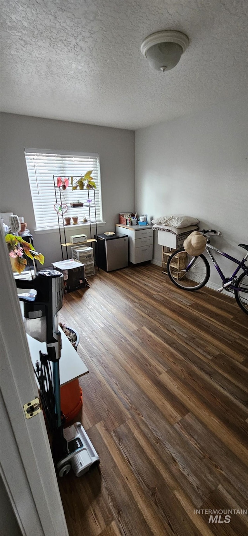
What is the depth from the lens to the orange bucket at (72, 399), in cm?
145.2
